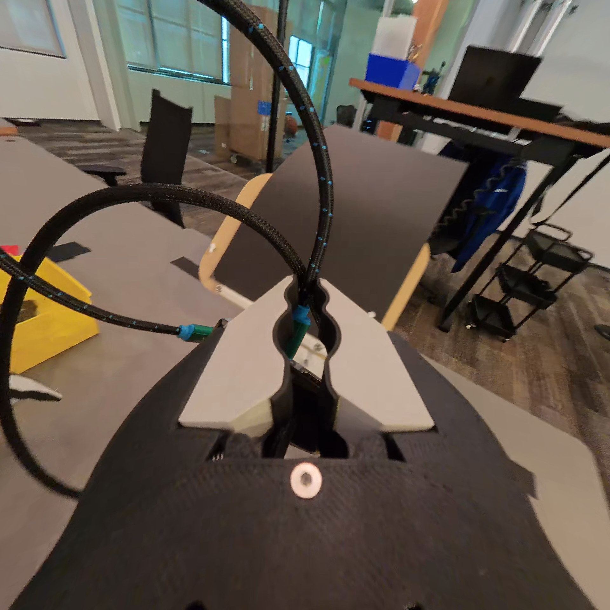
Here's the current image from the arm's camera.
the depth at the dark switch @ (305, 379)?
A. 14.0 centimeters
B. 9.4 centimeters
A

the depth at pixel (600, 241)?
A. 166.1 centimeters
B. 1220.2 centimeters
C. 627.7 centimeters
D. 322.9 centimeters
D

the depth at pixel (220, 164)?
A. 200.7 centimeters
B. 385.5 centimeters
B

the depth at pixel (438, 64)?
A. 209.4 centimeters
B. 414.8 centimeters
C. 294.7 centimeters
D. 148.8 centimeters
B

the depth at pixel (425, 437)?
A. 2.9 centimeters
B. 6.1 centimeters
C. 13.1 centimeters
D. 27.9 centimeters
B

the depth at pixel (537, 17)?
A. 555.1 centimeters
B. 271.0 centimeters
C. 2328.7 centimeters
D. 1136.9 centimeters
B

